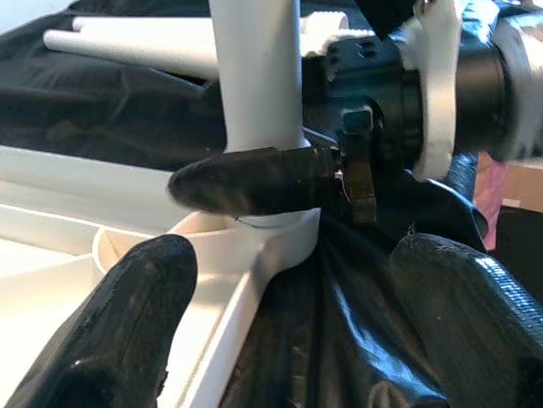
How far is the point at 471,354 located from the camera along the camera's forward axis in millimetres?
71

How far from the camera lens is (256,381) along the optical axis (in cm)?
17.8

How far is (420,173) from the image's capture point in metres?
0.171

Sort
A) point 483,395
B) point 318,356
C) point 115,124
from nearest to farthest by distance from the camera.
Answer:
1. point 483,395
2. point 318,356
3. point 115,124

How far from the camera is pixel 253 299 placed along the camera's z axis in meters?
0.196

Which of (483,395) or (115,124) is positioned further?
(115,124)

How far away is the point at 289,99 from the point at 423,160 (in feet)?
0.214

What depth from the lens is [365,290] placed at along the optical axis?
20.8cm

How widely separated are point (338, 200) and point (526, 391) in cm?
12.3

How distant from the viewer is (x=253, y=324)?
0.199 m

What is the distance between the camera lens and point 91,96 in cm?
36.4

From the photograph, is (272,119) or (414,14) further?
(272,119)

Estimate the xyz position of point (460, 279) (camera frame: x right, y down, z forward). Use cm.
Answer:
(3.5, 1.4, 7.5)

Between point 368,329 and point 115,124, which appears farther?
point 115,124

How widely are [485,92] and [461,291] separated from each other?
4.60 inches

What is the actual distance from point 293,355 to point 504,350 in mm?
133

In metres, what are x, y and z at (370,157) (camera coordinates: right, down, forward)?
(0.041, -0.019, 0.167)

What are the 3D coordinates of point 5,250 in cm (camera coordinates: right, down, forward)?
(-17.0, 3.0, 25.0)

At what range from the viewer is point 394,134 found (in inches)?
6.39

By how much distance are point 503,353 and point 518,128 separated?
133mm

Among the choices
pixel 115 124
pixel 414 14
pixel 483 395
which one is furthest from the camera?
pixel 115 124

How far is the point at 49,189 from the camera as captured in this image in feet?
0.996

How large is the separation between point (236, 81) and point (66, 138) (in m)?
0.235
